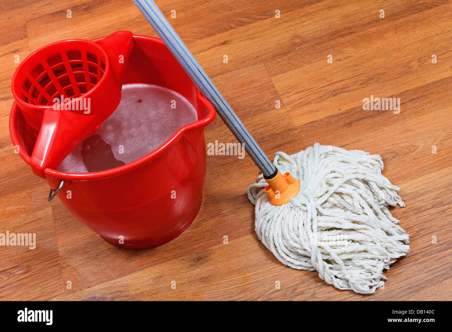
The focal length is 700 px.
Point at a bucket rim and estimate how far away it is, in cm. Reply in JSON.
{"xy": [124, 166], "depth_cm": 96.7}
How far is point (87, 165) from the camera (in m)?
1.104
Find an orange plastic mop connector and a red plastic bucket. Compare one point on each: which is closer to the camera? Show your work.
Orange plastic mop connector: pixel (282, 188), depth ≈ 116.4 cm
Red plastic bucket: pixel (145, 180), depth ≈ 100.9 cm
Compare the depths: 100.9 < 116.4
Closer: red plastic bucket
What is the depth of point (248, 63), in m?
1.434
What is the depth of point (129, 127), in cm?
114.4
